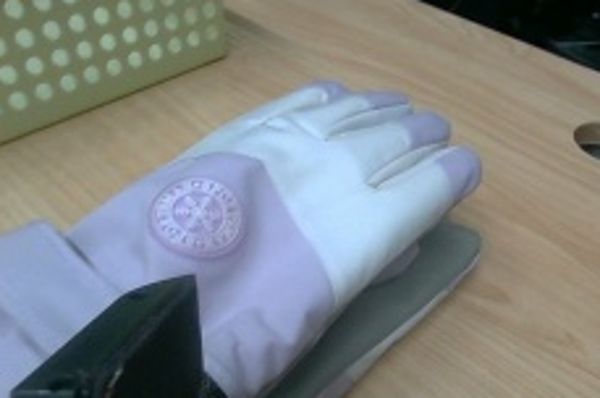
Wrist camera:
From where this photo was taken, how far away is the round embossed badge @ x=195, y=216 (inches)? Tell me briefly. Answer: It's roughly 7.0 inches from the lens.
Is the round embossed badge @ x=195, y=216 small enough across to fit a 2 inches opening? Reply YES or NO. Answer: YES
